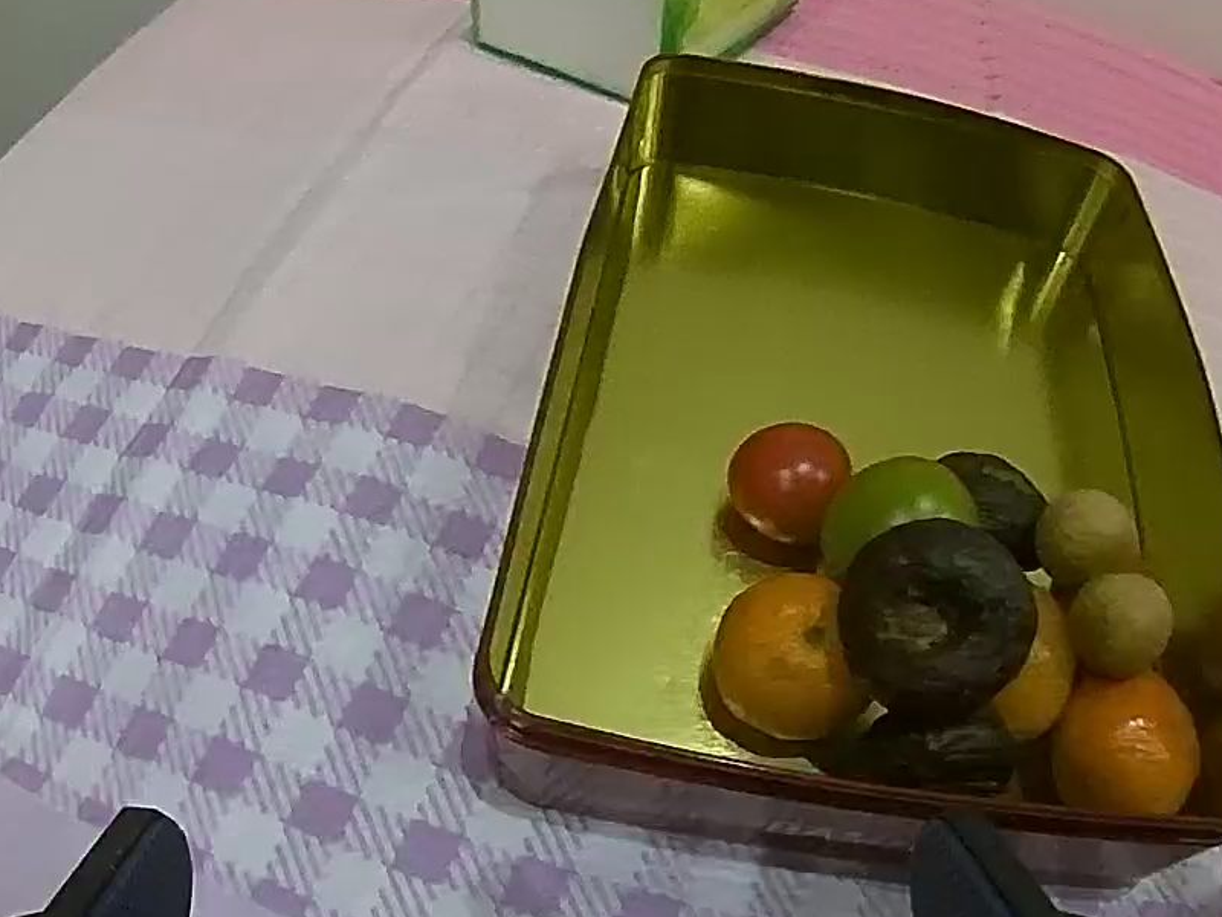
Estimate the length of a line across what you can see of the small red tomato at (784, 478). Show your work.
Physical size ≈ 3.0 cm
Edge pixels: (758, 530), (812, 426)
Size in pixels = √((812 - 758)² + (530 - 426)²) = 117 px
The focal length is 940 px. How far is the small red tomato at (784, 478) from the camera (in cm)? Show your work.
Depth = focal length × physical size / size in pixels = 940 × 3.0 / 117 = 24.1 cm
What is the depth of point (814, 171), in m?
0.31
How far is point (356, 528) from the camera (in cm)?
24.3
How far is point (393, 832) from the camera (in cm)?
20.6
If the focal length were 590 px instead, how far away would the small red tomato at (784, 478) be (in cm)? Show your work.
Depth = focal length × physical size / size in pixels = 590 × 3.0 / 117 = 15.1 cm
